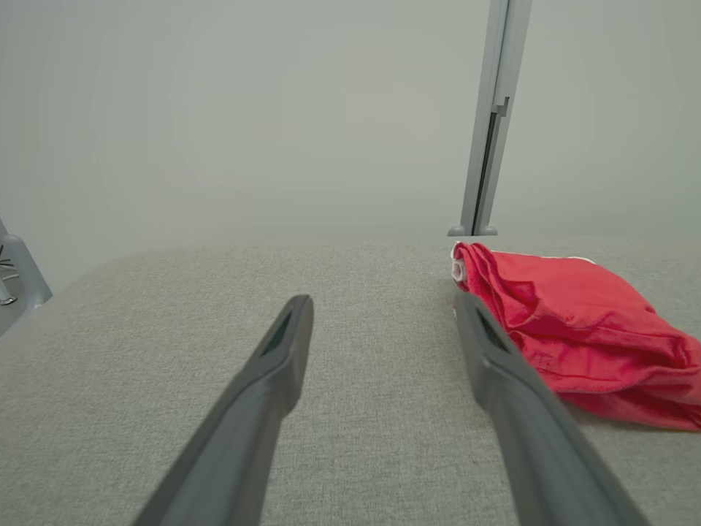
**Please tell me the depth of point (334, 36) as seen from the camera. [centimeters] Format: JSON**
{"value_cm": 63.3}

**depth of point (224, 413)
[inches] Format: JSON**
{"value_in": 2.6}

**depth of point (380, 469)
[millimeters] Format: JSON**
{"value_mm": 191}

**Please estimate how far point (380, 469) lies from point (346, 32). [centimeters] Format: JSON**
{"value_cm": 67.2}

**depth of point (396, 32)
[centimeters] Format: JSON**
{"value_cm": 62.4}

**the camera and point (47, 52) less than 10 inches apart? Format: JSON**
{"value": false}

